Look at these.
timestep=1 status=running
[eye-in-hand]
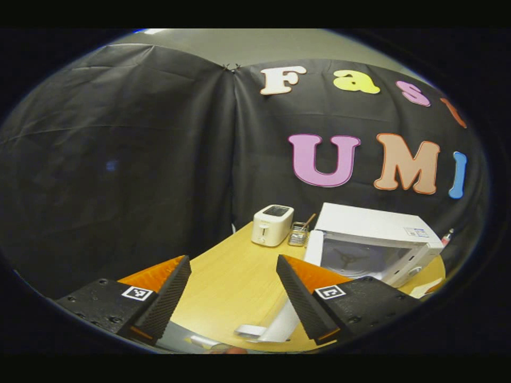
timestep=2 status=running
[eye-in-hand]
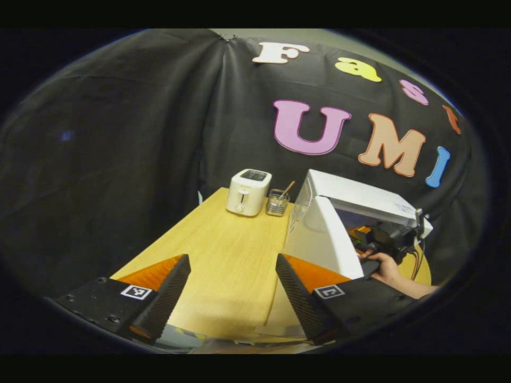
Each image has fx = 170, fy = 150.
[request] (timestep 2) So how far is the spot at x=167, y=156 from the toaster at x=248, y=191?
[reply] 13.3 inches
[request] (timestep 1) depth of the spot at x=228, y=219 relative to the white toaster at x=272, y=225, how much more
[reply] 12.2 inches
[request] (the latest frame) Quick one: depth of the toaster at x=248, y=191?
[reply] 21.4 inches
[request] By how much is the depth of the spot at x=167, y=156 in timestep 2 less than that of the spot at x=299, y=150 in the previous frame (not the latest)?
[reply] 7.3 inches
